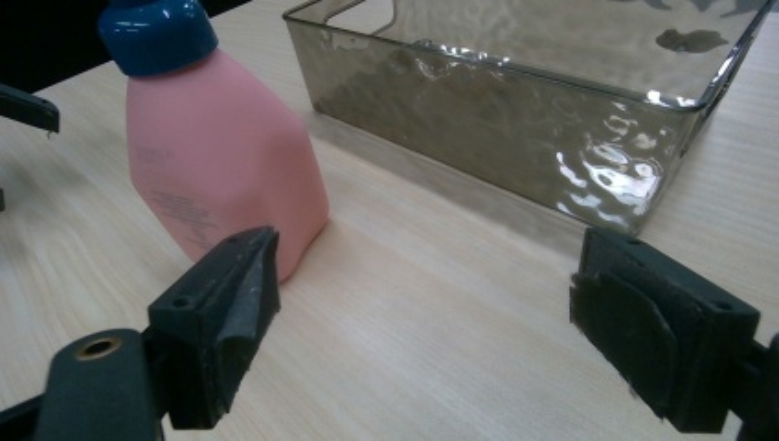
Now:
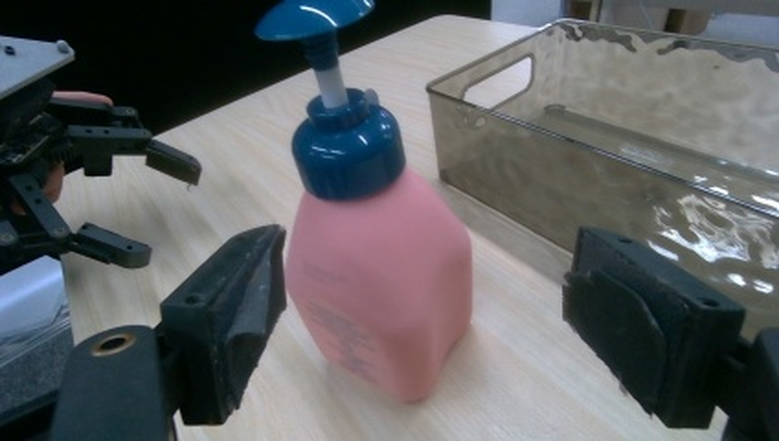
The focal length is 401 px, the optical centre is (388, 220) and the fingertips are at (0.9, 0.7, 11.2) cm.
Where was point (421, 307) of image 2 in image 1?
[251, 178]
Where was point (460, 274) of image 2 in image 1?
[296, 158]
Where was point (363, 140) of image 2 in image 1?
[166, 14]
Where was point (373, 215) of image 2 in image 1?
[188, 90]
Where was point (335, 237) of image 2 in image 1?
[155, 114]
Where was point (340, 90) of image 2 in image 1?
out of view
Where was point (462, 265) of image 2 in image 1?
[297, 150]
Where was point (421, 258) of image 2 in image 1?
[244, 133]
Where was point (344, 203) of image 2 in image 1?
[156, 79]
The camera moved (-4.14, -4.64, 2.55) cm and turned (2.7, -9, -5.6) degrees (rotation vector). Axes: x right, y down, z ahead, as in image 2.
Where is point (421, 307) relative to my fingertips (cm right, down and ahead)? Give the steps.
Match in image 1: (251, 178)
Lens distortion: small
With the camera's turn undone = (251, 178) rotated by (-2.7, 9, 5.6) degrees = (322, 189)
Shift in y = 189 − 307 = -118 px
Pixels from centre = 189 − 220 = -31 px
Depth = (focal length × move down − pixels from centre × move ahead) ÷ shift = (401 × (-4.64) − (-31) × 2.55) ÷ (-118) = (-1860.64 − (-79.05)) ÷ (-118) = -1781.59 ÷ (-118) = 15.1 cm
Right of the camera = (x − centre x) × depth ÷ focal length = (421 − 388) × 15.1 ÷ 401 = 1.2 cm
Down from the camera = (y − centre y) × depth ÷ focal length = (307 − 220) × 15.1 ÷ 401 = 3.3 cm
Offset = (right, down, depth) − fingertips = (1.2, 3.3, 15.1) − (0.9, 0.7, 11.2) = (0.3, 2.6, 3.9) cm
Between the fingers? no
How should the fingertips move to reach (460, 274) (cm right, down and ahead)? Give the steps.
Match in image 1: (296, 158)
Lens distortion: small
With the camera's turn undone = (296, 158) rotated by (-2.7, 9, 5.6) degrees = (366, 173)
Shift in y = 173 − 274 = -101 px
Pixels from centre = 173 − 220 = -47 px
Depth = (focal length × move down − pixels from centre × move ahead) ÷ shift = (401 × (-4.64) − (-47) × 2.55) ÷ (-101) = (-1860.64 − (-119.85)) ÷ (-101) = -1740.79 ÷ (-101) = 17.2 cm
Right of the camera = (x − centre x) × depth ÷ focal length = (460 − 388) × 17.2 ÷ 401 = 3.1 cm
Down from the camera = (y − centre y) × depth ÷ focal length = (274 − 220) × 17.2 ÷ 401 = 2.3 cm
Offset = (right, down, depth) − fingertips = (3.1, 2.3, 17.2) − (0.9, 0.7, 11.2) = (2.2, 1.6, 6.0) cm
Between the fingers? no
